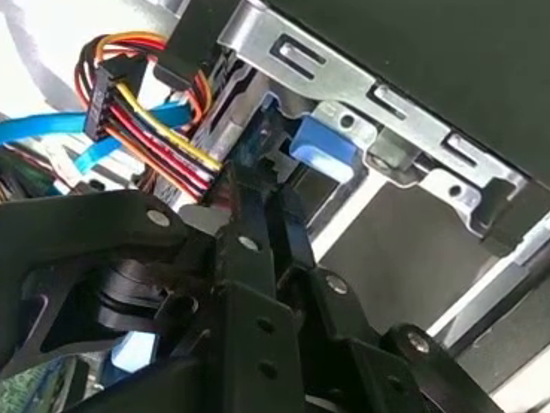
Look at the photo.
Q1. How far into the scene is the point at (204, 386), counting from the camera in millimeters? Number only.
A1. 79

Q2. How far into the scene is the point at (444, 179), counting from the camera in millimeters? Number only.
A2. 159

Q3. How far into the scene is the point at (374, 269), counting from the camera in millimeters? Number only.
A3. 255

